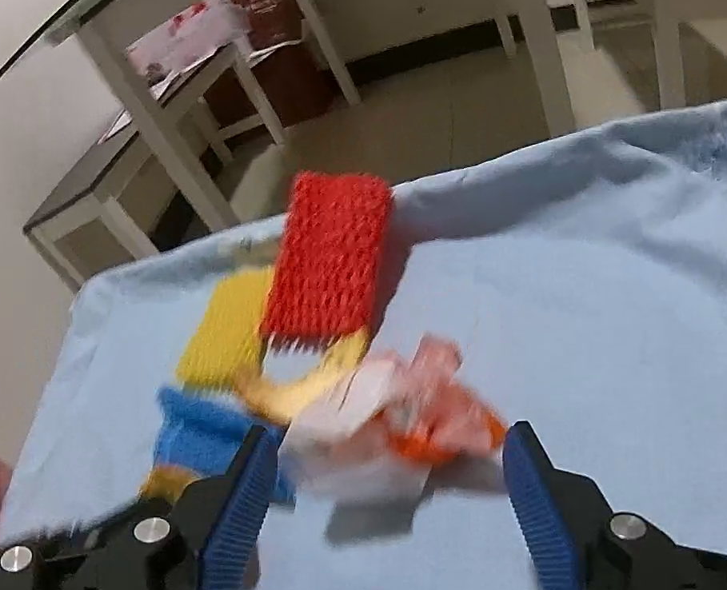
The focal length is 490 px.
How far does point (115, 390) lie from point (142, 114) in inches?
21.81

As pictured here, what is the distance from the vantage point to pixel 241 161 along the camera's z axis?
1765 mm

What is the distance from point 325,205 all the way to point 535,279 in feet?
0.386

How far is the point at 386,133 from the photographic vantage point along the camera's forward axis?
57.19 inches

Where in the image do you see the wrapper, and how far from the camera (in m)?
(365, 407), 0.169 m

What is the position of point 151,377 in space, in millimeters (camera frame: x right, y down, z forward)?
(-141, 53, 301)

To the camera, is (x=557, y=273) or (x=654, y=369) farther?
(x=557, y=273)

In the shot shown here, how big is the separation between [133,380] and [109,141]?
1050 millimetres

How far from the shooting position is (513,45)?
1486mm

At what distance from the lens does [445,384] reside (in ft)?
0.536

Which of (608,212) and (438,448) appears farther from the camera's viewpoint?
(608,212)

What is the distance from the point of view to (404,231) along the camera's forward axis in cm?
27.5

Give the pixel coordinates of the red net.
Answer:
[333,255]

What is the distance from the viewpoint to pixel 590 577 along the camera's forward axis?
63 millimetres

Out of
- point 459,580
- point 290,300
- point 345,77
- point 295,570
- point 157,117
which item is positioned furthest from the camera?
point 345,77

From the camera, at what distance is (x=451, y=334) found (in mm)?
224

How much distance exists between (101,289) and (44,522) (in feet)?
0.661

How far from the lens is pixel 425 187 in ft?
0.850

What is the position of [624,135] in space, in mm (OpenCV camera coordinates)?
(128, -81, 211)
